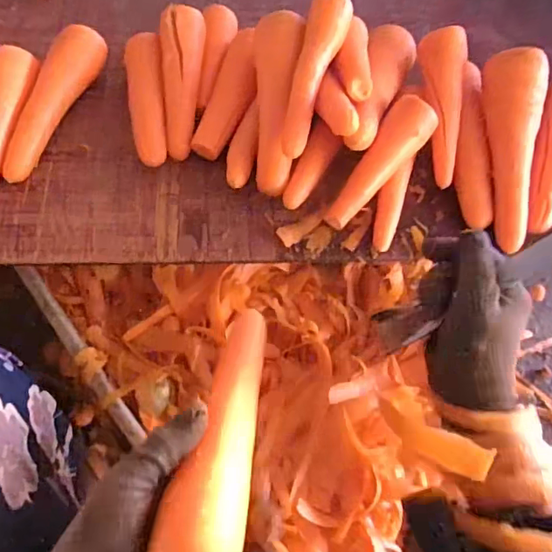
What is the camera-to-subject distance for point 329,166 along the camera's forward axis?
0.53 meters

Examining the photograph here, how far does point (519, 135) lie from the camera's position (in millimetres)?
529

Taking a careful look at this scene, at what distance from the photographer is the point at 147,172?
54.1cm

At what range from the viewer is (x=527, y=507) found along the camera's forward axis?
1.075 ft

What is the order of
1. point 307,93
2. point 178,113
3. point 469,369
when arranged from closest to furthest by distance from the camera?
point 469,369, point 307,93, point 178,113

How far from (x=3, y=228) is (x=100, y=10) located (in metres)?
0.34

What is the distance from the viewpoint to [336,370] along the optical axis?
54.6 cm

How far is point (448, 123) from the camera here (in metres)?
0.54

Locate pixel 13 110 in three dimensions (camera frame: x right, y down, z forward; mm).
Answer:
(-279, -176, 529)

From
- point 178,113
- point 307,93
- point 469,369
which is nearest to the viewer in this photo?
point 469,369

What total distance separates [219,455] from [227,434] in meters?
0.01

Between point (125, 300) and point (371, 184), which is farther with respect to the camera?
point (125, 300)

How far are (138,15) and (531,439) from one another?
0.65 meters

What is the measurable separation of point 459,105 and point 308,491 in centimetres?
41.2

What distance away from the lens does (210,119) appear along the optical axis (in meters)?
0.55

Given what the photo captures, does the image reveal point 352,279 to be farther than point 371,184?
Yes

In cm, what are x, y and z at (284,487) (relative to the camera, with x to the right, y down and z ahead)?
(0.7, 18.9, 47.6)

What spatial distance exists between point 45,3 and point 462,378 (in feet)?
2.21

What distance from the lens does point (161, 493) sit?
304 millimetres

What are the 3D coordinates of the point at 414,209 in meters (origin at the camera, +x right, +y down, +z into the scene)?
(0.148, -0.072, 0.552)

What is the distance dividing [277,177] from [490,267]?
227 mm

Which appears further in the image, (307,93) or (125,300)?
(125,300)

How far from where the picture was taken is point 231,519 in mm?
307
